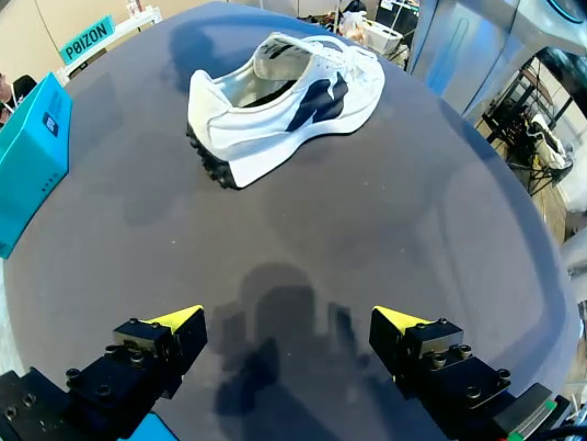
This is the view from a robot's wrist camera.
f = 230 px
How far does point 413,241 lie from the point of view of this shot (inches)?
9.0
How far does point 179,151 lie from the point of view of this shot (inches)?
10.6
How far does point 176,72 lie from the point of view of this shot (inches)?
13.7
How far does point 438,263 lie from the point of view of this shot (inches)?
8.6
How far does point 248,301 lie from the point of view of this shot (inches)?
8.0
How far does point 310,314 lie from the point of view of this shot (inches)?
7.9
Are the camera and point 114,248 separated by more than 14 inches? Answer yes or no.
no
